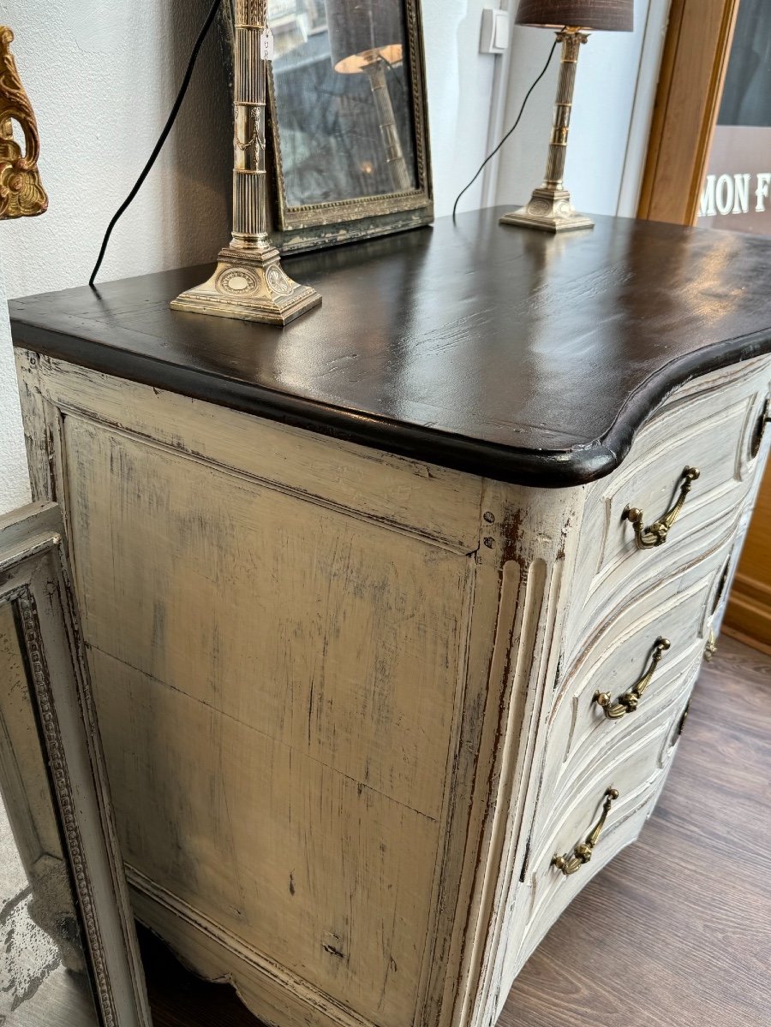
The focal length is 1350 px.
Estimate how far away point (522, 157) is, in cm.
231.6
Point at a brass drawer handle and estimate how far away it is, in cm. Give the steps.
Position in the image: (588, 844)
Edge pixels: (564, 873), (618, 792)
Apparent span = sqrt((618 - 564)^2 + (873 - 792)^2) = 97 px
Actual span: about 11.5 cm
Depth = focal length * actual span / apparent span = 1350 * 11.5 / 97 = 160.1 cm
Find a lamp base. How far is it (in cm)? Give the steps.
Position in the image: (250, 289)
Edge pixels: (171, 299), (318, 293)
Apparent span = sqrt((318 - 171)^2 + (299 - 293)^2) = 147 px
Actual span: about 15.1 cm
Depth = focal length * actual span / apparent span = 1350 * 15.1 / 147 = 138.7 cm
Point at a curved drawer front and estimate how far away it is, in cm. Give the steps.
Position in the image: (587, 816)
Edge pixels: (509, 957), (685, 698)
Apparent span = sqrt((685 - 509)^2 + (957 - 698)^2) = 313 px
Actual span: about 38.8 cm
Depth = focal length * actual span / apparent span = 1350 * 38.8 / 313 = 167.3 cm
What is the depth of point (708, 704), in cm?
228.9
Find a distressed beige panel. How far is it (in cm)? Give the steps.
Position in the image: (279, 452)
Edge pixels: (39, 375), (477, 517)
Apparent span = sqrt((477 - 39)^2 + (517 - 375)^2) = 460 px
Actual span: about 43.2 cm
Depth = focal length * actual span / apparent span = 1350 * 43.2 / 460 = 126.8 cm
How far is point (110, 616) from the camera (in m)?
1.470
